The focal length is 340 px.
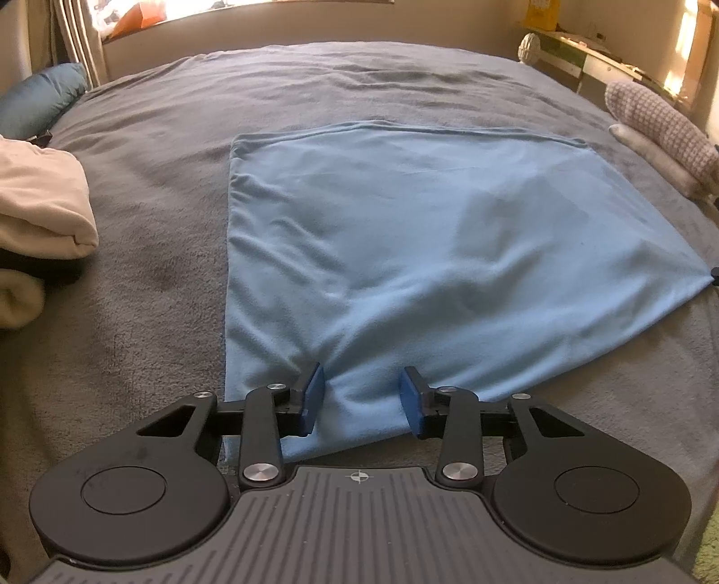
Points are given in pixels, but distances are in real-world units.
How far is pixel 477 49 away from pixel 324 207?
1831 mm

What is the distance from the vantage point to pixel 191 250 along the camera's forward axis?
211 mm

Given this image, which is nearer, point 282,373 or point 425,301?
point 282,373

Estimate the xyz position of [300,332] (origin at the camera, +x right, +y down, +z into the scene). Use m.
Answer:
(-0.031, 0.019, 0.172)

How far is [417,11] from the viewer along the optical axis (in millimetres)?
1204

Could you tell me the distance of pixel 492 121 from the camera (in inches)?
15.81

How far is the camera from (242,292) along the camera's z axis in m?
0.185

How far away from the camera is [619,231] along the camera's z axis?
255 mm

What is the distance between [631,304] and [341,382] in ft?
0.744

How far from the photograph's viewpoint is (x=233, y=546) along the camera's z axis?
0.138 feet

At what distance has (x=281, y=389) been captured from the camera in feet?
0.345

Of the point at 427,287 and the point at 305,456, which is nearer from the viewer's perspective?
the point at 305,456

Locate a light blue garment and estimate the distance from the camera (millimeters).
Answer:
(427, 251), 214 millimeters

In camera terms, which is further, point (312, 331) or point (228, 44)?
point (228, 44)

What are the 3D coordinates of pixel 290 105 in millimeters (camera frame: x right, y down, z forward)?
(-92, -249, 386)

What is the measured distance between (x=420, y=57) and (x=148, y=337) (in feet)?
2.699

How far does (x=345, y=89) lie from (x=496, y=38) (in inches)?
63.46

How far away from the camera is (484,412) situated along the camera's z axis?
0.089 metres
